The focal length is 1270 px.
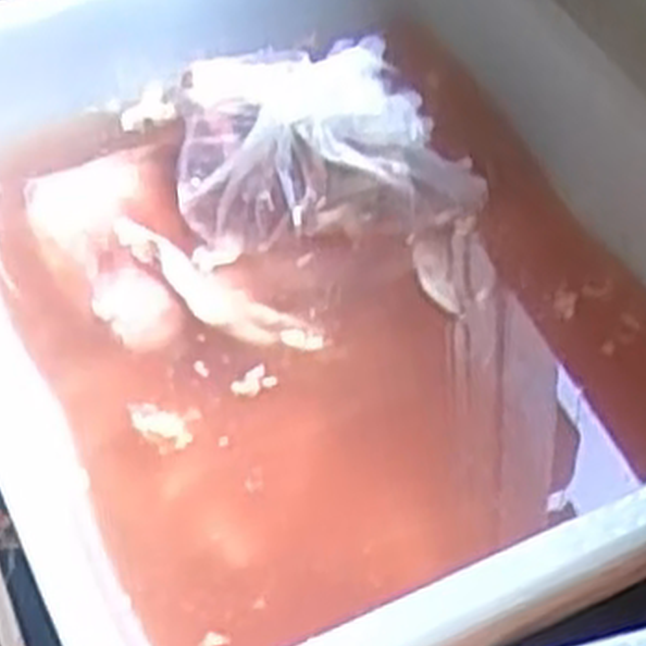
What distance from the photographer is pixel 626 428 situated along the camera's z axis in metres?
0.65

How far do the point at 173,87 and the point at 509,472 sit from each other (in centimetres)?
32.6

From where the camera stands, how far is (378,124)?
0.71 meters

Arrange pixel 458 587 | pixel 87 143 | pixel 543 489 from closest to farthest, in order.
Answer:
pixel 458 587, pixel 543 489, pixel 87 143

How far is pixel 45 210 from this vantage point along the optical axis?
783mm

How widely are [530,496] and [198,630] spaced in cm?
17.9

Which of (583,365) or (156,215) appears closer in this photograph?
(583,365)

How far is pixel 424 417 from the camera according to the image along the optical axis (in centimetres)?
67.3

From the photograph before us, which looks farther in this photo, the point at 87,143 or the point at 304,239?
the point at 87,143

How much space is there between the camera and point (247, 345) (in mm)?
715

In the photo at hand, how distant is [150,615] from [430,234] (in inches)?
10.34

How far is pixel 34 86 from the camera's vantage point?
2.682ft

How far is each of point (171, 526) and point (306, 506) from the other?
70 millimetres

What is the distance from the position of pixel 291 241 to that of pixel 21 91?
222 mm

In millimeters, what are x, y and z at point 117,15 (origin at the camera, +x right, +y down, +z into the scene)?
(-119, -179, 779)

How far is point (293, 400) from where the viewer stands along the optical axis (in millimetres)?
692

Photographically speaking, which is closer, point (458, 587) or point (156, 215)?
point (458, 587)

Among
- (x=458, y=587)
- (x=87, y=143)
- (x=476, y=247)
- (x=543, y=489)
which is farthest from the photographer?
(x=87, y=143)

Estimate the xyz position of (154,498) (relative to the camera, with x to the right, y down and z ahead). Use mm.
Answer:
(-88, 92, 668)

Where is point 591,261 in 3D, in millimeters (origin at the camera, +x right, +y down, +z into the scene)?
(144, -33, 682)

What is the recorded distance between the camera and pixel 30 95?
83.0 centimetres

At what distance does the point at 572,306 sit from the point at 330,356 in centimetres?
13.5

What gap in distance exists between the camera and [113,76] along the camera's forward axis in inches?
32.97
